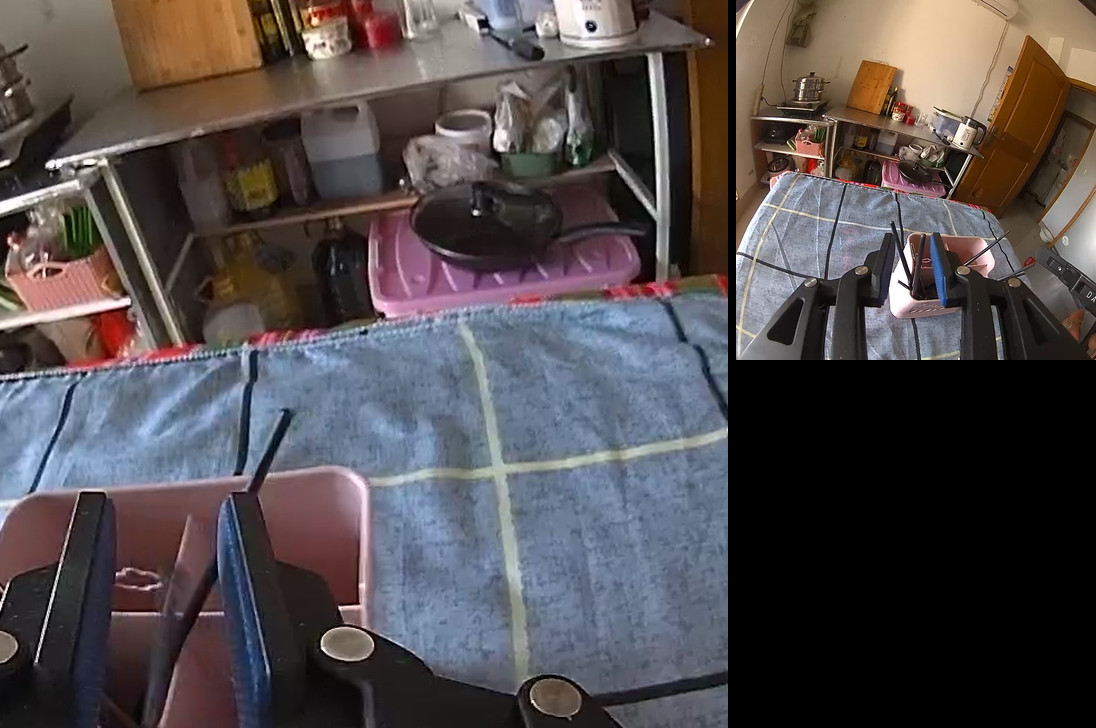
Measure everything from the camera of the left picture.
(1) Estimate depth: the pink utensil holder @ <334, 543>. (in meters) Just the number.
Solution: 0.26
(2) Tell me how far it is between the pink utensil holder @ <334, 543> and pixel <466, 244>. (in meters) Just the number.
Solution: 1.06
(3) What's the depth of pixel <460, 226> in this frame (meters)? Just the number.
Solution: 1.29
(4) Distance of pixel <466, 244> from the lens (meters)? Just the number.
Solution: 1.26
